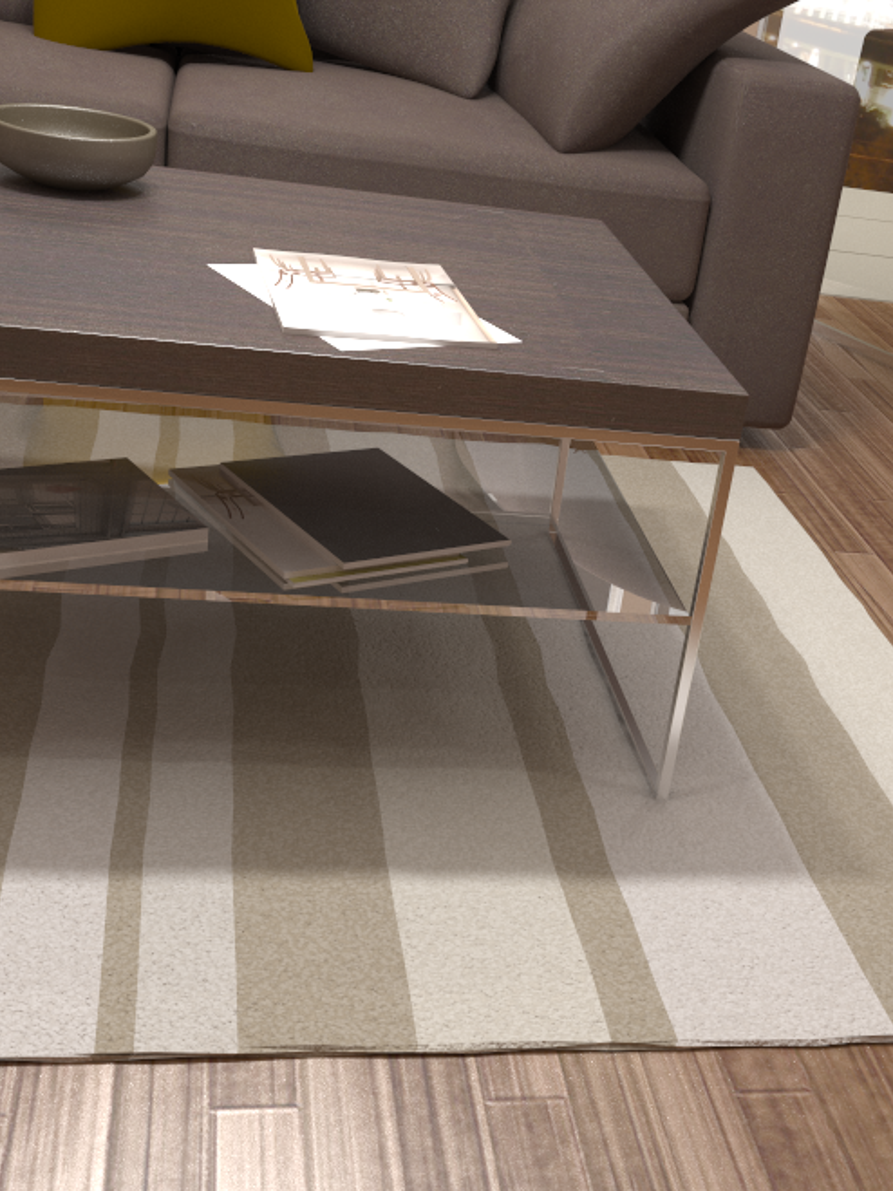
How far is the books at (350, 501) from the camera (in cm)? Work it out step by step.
Endpoints: (224, 463), (508, 539)
Real size ≈ 38.1 cm
Apparent size = √((508 − 224)² + (539 − 463)²) = 294 px
Focal length ≈ 1600 px
Depth = focal length × real size ÷ apparent size = 1600 × 38.1 ÷ 294 = 207.3 cm
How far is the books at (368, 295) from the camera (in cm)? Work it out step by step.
Endpoints: (278, 317), (515, 338)
Real size ≈ 28.5 cm
Apparent size = √((515 − 278)² + (338 − 317)²) = 238 px
Depth = focal length × real size ÷ apparent size = 1600 × 28.5 ÷ 238 = 191.6 cm
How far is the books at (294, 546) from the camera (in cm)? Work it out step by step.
Endpoints: (175, 468), (449, 568)
Real size ≈ 37.4 cm
Apparent size = √((449 − 175)² + (568 − 468)²) = 292 px
Depth = focal length × real size ÷ apparent size = 1600 × 37.4 ÷ 292 = 204.9 cm
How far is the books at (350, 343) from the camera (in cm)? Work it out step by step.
Endpoints: (209, 268), (518, 343)
Real size ≈ 37.9 cm
Apparent size = √((518 − 209)² + (343 − 268)²) = 318 px
Depth = focal length × real size ÷ apparent size = 1600 × 37.9 ÷ 318 = 190.7 cm
